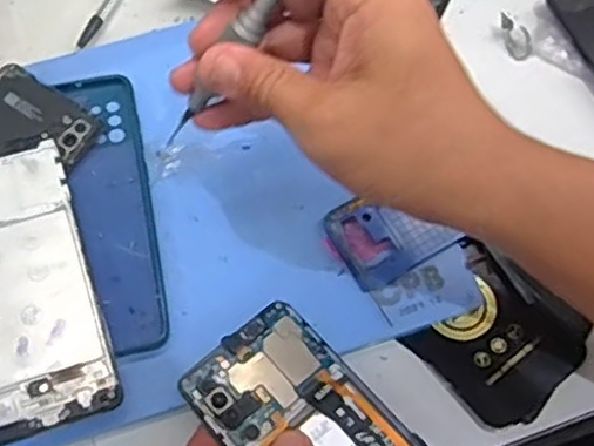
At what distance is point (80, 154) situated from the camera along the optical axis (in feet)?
1.393

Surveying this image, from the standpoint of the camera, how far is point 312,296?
0.402 meters

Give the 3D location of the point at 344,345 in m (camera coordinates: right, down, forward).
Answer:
(0.024, 0.062, 0.391)

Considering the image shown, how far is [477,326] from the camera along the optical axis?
15.92 inches

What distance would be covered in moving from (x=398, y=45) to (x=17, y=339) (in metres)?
0.233

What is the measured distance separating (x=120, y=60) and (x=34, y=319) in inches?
6.39

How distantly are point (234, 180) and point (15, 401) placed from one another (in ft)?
0.526

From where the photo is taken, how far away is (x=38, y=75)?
438mm

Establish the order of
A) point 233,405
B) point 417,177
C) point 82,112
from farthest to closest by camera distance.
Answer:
point 82,112 > point 233,405 > point 417,177

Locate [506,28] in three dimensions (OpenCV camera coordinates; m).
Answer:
(0.126, -0.117, 0.467)

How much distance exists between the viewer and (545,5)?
470mm

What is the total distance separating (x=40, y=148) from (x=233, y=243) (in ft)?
0.384

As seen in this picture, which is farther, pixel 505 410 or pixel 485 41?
pixel 485 41

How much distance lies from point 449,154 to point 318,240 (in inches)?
5.38

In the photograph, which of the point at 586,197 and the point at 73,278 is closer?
the point at 586,197

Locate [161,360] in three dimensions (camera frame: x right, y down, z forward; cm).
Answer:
(-6.9, 7.0, 38.9)

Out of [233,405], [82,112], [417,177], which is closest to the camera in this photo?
[417,177]

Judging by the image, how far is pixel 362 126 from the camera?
11.28 inches

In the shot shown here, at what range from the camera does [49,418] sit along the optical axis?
14.23 inches

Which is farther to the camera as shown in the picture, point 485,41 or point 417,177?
point 485,41

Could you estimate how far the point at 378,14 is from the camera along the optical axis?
0.932ft

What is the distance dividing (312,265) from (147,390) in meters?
0.107

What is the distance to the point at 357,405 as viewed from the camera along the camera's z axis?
37.1 centimetres
